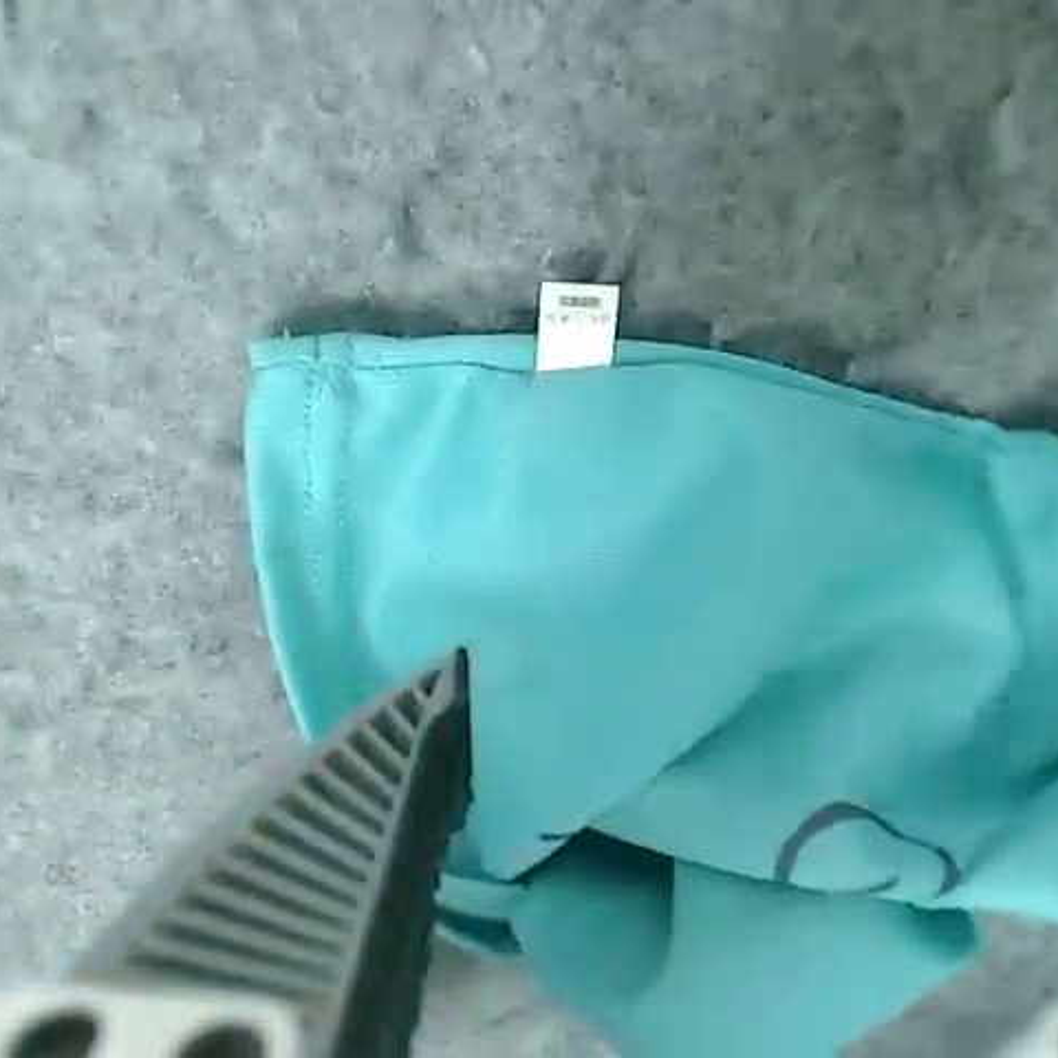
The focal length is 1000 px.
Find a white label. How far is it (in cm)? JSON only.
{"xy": [578, 325], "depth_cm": 16.6}
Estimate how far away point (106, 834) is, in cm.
21.4
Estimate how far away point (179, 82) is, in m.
0.150
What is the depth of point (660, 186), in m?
0.155
